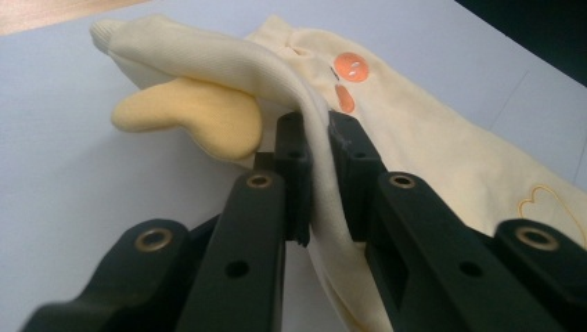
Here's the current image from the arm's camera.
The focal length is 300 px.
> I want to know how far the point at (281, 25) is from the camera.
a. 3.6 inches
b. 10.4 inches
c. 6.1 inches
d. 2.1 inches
b.
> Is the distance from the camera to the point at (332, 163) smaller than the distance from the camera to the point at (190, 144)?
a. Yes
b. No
a.
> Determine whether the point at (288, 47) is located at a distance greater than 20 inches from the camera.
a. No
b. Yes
a.
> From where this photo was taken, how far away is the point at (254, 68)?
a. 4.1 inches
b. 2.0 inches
a.
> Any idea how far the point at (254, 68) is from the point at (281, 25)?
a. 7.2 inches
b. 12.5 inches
a.
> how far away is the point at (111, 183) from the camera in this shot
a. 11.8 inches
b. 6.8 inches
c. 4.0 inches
b.
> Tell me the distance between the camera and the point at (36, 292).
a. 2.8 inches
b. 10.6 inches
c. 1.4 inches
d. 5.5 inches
d.
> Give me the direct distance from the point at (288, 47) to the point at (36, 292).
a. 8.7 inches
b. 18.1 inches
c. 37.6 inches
a.
